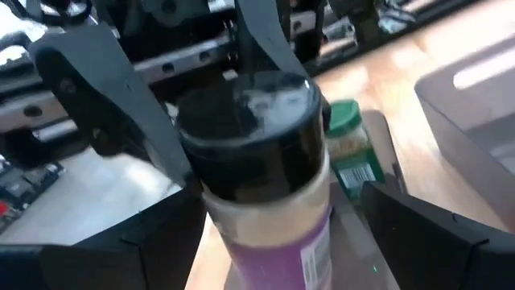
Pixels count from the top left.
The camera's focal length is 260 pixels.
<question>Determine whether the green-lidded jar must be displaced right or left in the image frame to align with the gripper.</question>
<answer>Left</answer>
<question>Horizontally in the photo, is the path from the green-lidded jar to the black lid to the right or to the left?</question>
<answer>Left</answer>
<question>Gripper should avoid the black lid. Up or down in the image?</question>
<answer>Down</answer>
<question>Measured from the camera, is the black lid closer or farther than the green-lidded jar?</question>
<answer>Closer</answer>
